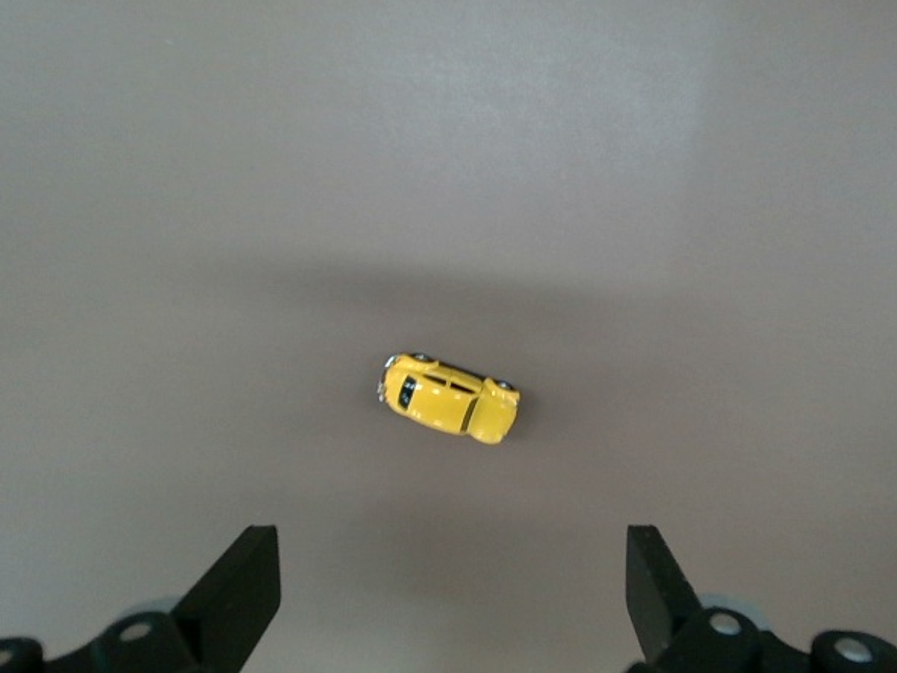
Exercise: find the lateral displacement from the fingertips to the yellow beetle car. 1.0 inches left.
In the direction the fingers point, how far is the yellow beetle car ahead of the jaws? 10.9 inches.
